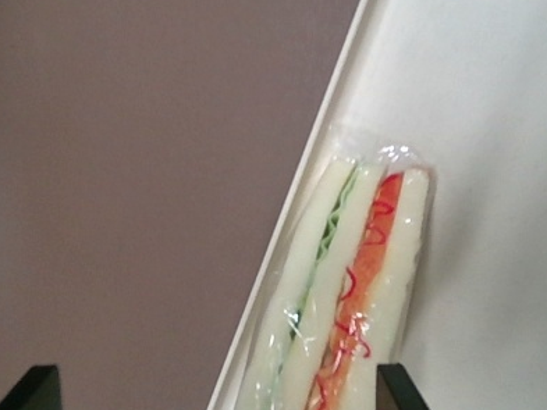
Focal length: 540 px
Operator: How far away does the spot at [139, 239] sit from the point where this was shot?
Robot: 30.2 centimeters
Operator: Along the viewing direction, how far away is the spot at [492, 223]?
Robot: 23.5 centimeters
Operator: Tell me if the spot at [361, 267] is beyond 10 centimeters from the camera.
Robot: Yes
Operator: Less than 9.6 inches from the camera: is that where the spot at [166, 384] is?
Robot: No
